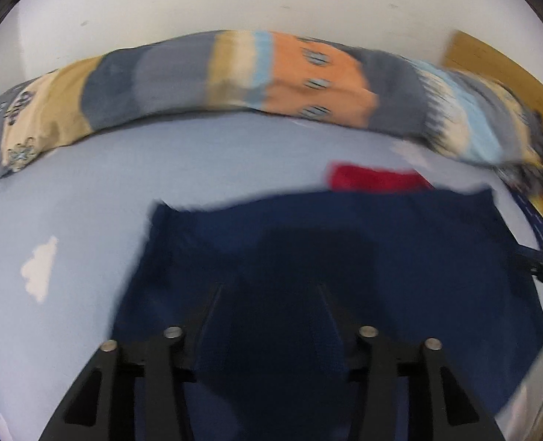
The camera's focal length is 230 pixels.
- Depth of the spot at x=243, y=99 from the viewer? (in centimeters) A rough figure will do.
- 31 centimeters
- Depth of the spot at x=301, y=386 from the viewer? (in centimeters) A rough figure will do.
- 12 centimeters
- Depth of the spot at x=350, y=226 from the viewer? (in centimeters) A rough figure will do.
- 21 centimeters
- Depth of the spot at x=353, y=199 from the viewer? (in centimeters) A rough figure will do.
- 23 centimeters
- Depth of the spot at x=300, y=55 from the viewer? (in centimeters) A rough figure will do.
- 31 centimeters
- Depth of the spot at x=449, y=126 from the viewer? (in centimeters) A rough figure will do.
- 34 centimeters
